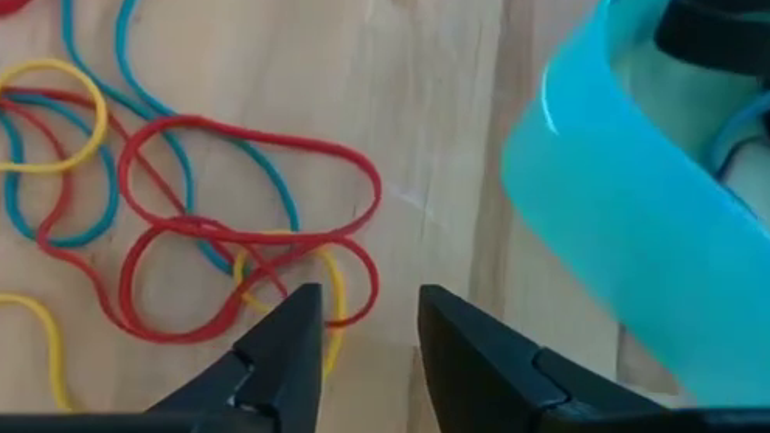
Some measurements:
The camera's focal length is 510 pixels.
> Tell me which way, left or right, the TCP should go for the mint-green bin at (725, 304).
right
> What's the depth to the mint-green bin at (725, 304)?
10.0 centimetres
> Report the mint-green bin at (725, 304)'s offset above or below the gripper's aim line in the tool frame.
up: 0.5 centimetres
